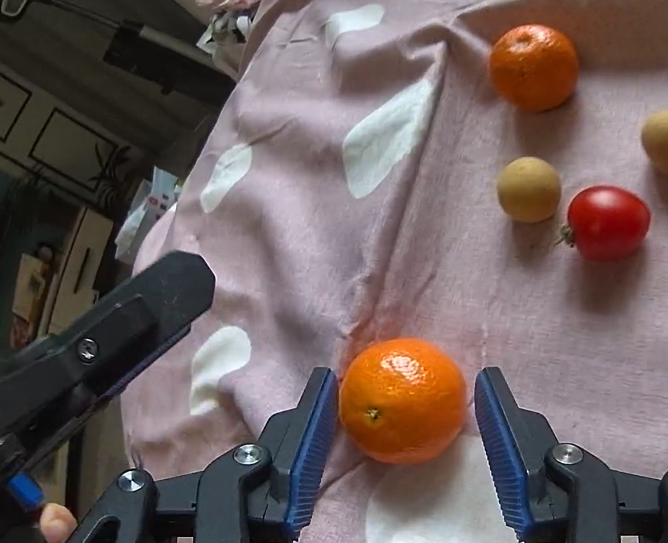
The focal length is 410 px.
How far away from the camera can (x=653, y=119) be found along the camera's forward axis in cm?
10.8

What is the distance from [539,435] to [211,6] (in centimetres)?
71.9

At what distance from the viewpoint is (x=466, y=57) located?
0.604ft

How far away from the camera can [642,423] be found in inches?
3.82

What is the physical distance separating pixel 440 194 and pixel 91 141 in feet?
7.61

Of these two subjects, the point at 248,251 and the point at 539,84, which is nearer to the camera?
the point at 539,84

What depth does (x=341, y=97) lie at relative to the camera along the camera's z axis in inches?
10.84

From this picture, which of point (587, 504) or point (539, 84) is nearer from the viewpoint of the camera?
point (587, 504)

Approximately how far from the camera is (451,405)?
124 mm

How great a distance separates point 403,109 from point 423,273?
0.270ft

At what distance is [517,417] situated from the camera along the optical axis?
84 millimetres

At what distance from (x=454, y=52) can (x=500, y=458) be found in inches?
7.62

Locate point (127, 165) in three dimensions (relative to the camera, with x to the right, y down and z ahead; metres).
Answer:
(-1.192, -0.586, 2.046)

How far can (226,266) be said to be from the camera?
297 millimetres

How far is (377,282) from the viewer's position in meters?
0.16

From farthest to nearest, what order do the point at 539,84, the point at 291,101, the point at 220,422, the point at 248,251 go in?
the point at 291,101
the point at 248,251
the point at 220,422
the point at 539,84

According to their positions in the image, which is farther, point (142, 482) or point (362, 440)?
point (362, 440)

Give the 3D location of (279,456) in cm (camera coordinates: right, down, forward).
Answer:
(-1.3, 4.0, 8.2)

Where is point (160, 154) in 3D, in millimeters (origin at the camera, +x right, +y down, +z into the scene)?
(-1003, -649, 2097)

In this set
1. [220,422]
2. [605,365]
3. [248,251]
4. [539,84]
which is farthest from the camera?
[248,251]

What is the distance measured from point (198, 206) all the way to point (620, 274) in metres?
0.35

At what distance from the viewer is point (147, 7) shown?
3.573ft

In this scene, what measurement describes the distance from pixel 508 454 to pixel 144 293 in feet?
0.31
